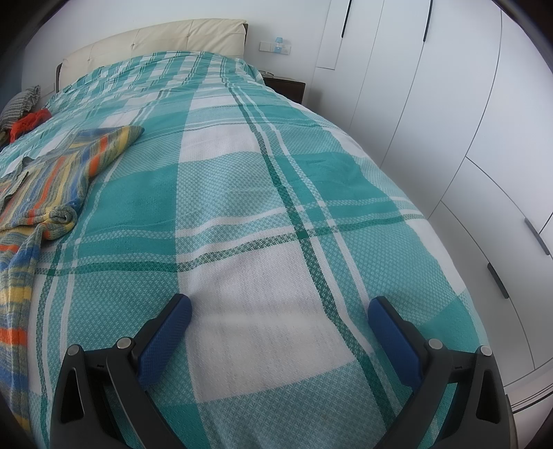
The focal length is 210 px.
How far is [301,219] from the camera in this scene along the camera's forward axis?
0.13 meters

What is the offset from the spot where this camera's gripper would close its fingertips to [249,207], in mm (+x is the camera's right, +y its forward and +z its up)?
(-20, 2, 55)

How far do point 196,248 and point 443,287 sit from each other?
160 millimetres

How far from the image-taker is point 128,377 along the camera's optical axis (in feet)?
0.14

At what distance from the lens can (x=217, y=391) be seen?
6.7 cm

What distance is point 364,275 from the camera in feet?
0.36

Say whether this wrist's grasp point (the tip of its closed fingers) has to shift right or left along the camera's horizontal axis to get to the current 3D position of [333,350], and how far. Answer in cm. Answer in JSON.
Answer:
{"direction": "right", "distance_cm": 2.4}

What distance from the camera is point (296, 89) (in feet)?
4.16

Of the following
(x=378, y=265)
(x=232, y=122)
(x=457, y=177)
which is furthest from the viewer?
(x=457, y=177)

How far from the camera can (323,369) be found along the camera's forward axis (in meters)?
0.08

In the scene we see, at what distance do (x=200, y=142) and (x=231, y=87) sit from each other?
0.34m

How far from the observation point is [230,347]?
0.268ft

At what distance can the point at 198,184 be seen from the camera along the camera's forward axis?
5.61 inches

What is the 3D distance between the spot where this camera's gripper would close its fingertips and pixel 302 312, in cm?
3.6

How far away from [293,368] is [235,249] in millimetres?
65

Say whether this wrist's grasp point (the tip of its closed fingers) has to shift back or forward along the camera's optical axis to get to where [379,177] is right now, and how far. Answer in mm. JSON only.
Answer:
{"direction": "forward", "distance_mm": 66}

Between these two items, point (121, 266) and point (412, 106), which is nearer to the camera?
point (121, 266)

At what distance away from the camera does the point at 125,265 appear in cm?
9.2

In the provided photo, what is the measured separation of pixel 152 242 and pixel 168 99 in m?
0.38

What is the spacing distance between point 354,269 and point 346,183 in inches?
3.40

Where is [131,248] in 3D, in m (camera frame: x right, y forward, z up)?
(-0.083, 0.098, -0.006)

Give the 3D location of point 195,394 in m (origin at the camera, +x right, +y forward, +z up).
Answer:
(-0.035, 0.064, -0.065)

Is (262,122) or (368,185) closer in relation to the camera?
(368,185)

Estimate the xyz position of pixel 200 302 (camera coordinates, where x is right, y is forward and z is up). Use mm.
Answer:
(-37, 93, -31)

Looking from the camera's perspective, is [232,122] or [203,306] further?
[232,122]

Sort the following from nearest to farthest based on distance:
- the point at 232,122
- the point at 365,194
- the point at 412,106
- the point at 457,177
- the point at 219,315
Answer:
the point at 219,315
the point at 365,194
the point at 232,122
the point at 457,177
the point at 412,106

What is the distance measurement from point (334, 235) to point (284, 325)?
62 mm
